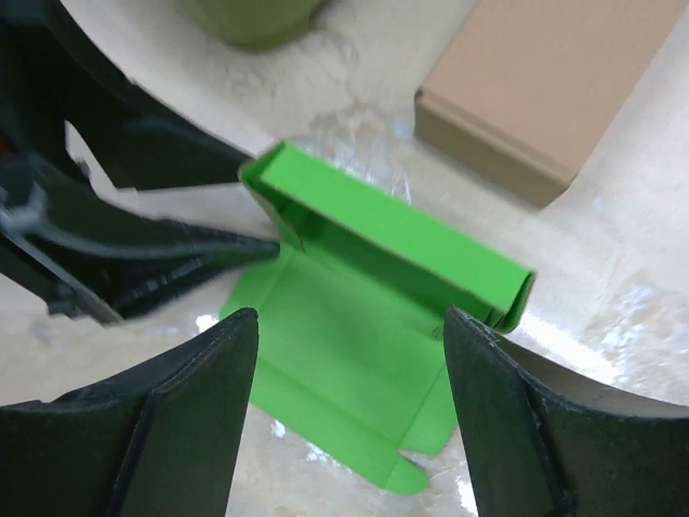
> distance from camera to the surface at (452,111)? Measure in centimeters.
~21.7 cm
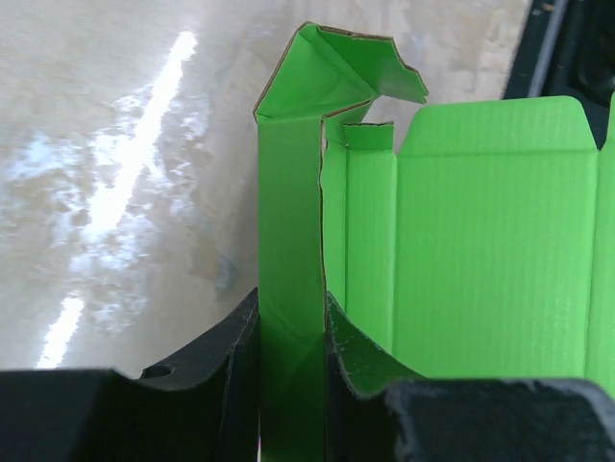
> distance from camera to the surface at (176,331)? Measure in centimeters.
~19.1 cm
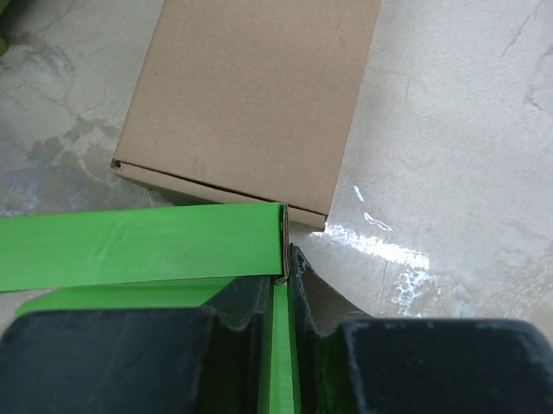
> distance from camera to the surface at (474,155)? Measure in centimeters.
~19.4 cm
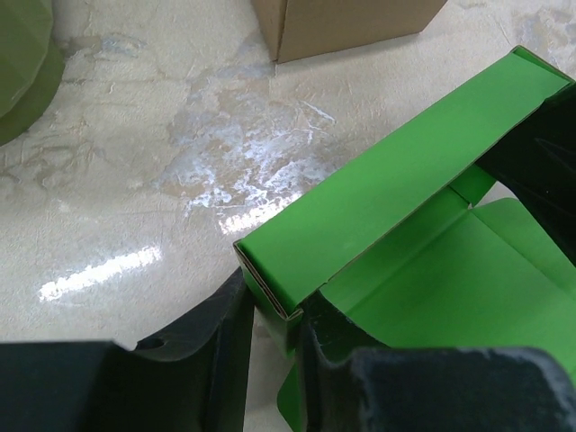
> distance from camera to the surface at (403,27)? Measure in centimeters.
~19.2 cm
